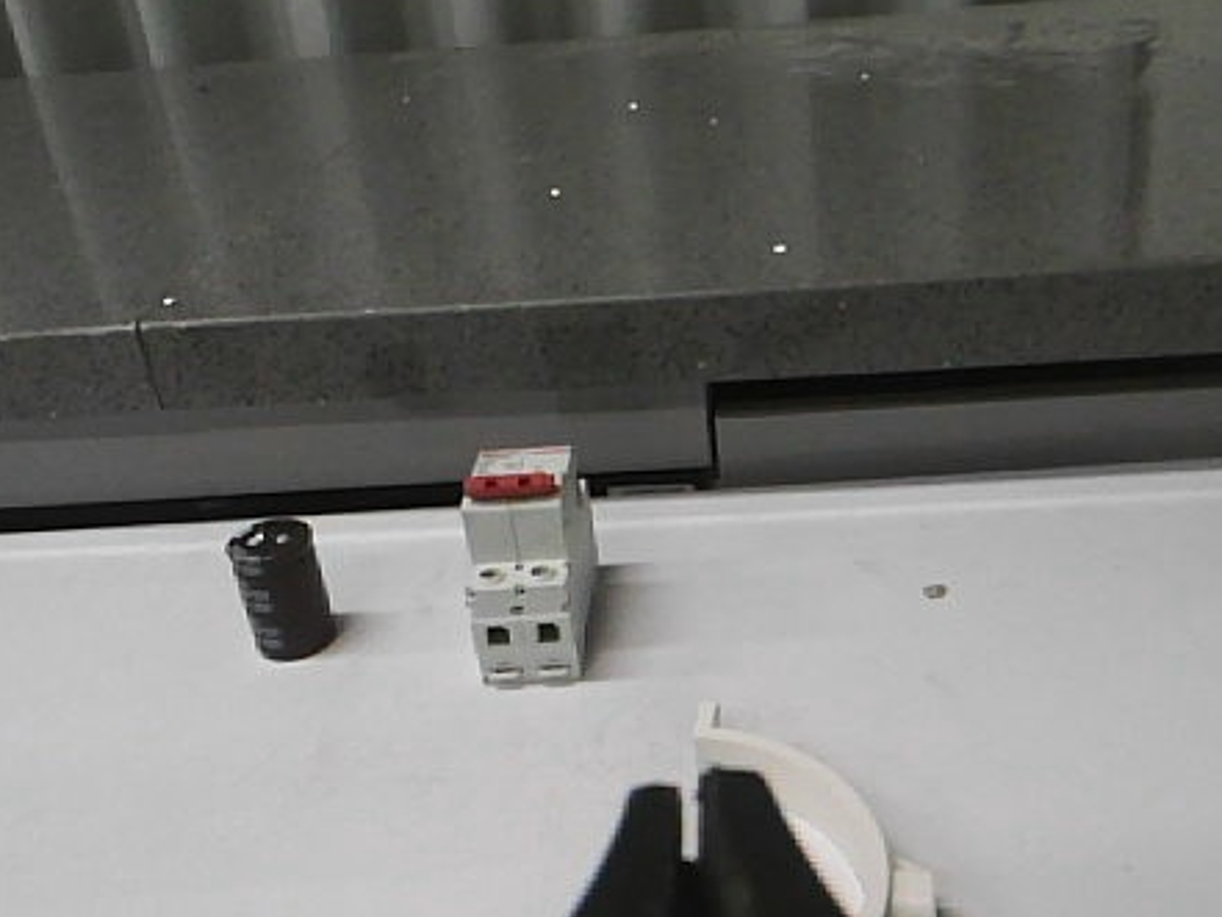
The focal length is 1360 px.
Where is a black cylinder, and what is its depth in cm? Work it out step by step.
Position in the image: (270, 555)
Edges: (262, 521), (304, 659)
Span in pixels = sqrt((304 - 262)^2 + (659 - 521)^2) = 144 px
Real span ≈ 5.3 cm
Depth = focal length * real span / span in pixels = 1360 * 5.3 / 144 = 50.1 cm
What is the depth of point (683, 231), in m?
0.610
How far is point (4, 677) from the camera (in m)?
0.513
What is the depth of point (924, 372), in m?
0.573
